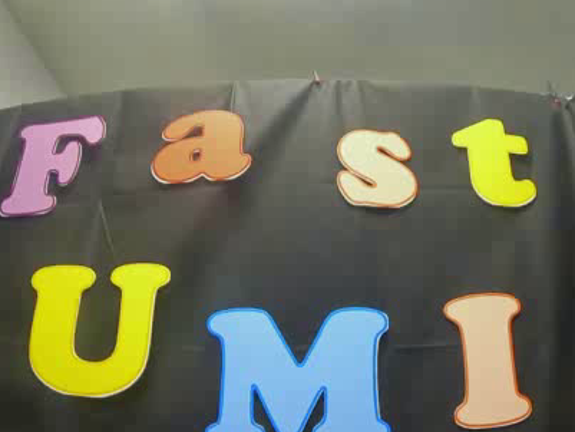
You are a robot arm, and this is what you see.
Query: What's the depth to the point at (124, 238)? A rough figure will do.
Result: 39 inches
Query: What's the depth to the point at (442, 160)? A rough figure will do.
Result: 48 inches
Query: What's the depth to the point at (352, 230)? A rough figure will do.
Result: 40 inches
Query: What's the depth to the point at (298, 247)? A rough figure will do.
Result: 39 inches
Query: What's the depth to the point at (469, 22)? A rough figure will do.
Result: 82 inches
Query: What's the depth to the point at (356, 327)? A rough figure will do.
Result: 34 inches
